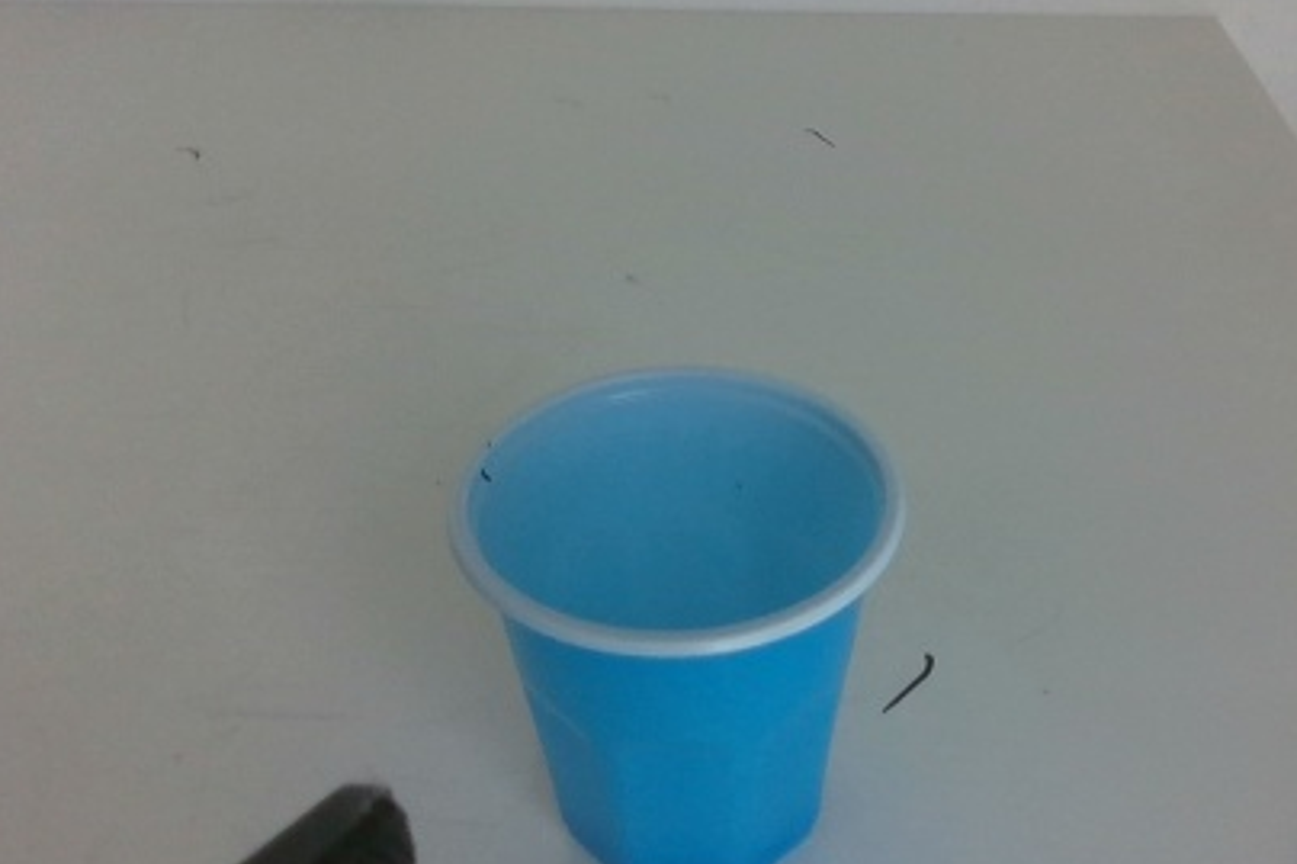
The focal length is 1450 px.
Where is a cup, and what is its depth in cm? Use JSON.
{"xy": [675, 528], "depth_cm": 27.8}
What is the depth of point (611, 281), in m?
0.434
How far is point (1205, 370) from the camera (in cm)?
40.6
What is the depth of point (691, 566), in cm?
28.2
